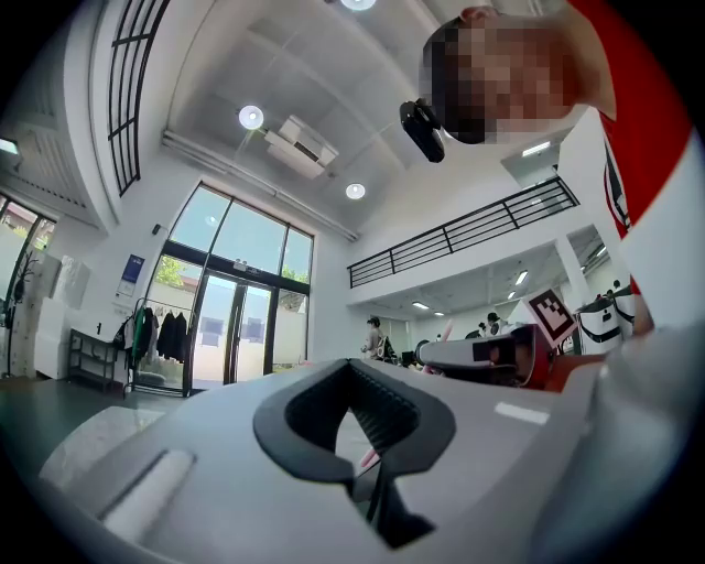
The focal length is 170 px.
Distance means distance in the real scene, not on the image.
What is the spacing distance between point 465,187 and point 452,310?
16.593ft

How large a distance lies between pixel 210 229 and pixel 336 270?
3.487 metres

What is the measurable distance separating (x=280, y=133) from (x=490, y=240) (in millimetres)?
5093

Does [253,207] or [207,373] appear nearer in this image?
[207,373]

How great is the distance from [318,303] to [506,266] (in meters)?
4.772

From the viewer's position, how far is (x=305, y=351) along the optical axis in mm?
3898

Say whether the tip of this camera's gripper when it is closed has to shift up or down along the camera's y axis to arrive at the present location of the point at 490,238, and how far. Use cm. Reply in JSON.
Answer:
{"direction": "up", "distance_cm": 91.7}

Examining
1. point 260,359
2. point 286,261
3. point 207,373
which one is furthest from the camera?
point 286,261

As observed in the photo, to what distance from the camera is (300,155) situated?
3.303m

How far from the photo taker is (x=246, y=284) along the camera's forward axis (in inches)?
129.11

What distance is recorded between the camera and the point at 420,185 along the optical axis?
4.406 meters

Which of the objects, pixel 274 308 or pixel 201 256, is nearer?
pixel 201 256

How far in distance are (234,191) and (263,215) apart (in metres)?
0.995

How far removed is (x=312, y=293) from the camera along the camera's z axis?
4363mm

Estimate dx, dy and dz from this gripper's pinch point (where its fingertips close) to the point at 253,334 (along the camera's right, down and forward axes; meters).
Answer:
(-2.049, 1.104, 3.023)

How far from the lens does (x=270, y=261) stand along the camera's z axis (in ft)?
12.829

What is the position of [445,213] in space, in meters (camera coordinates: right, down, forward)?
(2.402, -1.688, 3.722)

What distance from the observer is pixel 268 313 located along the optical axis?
350.4 centimetres

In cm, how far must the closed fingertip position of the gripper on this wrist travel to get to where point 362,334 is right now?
539.3

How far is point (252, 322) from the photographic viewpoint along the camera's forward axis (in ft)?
10.469

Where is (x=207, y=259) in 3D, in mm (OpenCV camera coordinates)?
(-2831, -400, 2689)

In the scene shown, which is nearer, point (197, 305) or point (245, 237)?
point (197, 305)

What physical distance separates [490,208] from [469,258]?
1.364 metres

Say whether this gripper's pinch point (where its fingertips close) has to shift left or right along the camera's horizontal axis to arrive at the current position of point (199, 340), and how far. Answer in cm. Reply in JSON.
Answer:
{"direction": "left", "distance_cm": 274.6}

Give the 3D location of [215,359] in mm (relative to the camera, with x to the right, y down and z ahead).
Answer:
(-2523, 1498, 2420)

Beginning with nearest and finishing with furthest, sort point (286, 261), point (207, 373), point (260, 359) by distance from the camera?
point (207, 373)
point (260, 359)
point (286, 261)

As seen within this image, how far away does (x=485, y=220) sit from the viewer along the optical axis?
10.027ft
